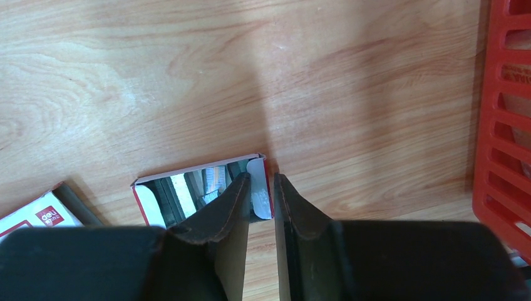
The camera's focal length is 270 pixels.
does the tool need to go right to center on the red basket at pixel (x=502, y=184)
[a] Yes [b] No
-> [a]
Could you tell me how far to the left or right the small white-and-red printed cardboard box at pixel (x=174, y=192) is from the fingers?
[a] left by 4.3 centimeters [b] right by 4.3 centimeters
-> [a]
